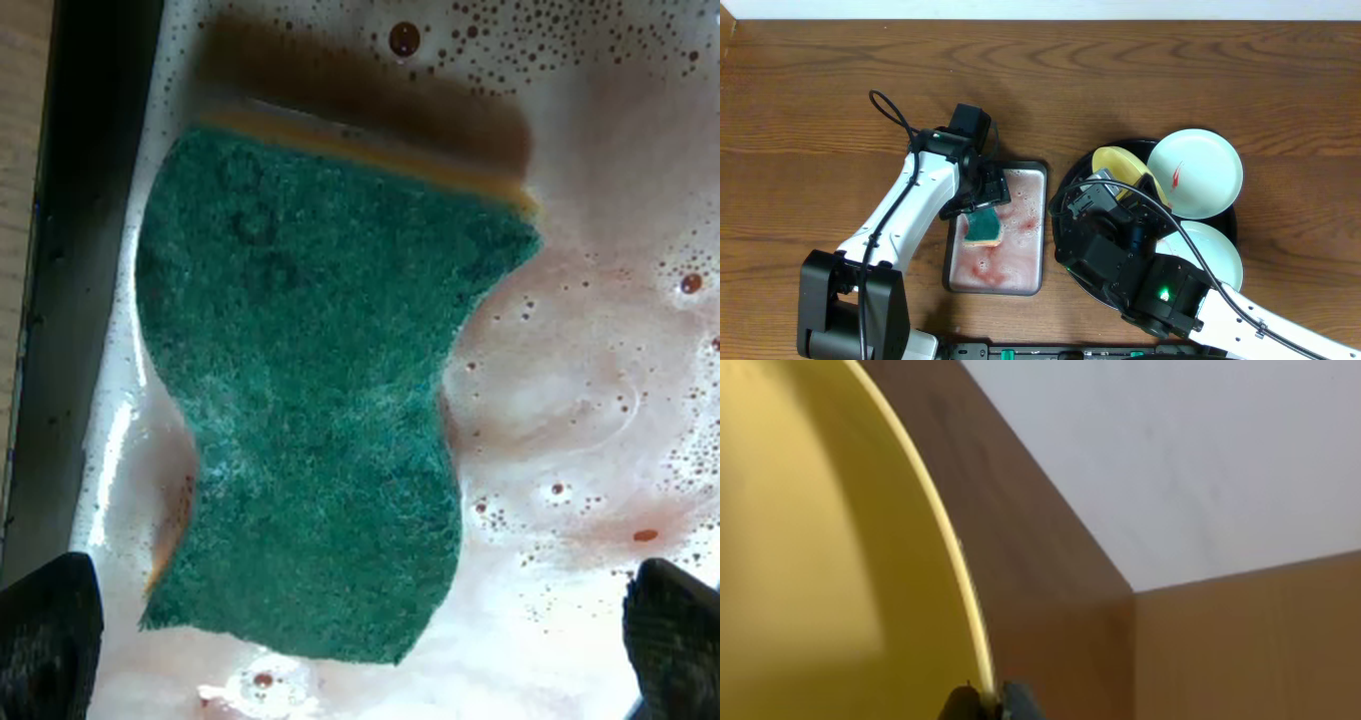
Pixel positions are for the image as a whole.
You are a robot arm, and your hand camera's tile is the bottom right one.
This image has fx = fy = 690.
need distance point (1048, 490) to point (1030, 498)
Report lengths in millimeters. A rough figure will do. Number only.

60

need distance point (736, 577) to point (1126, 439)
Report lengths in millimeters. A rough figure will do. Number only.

639

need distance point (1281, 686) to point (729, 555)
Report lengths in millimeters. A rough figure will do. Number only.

760

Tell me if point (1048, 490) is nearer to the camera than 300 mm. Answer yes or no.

no

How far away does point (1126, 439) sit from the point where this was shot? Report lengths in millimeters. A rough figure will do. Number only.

745

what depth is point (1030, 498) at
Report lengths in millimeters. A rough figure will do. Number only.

755

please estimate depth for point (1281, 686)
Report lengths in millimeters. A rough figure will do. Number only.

803

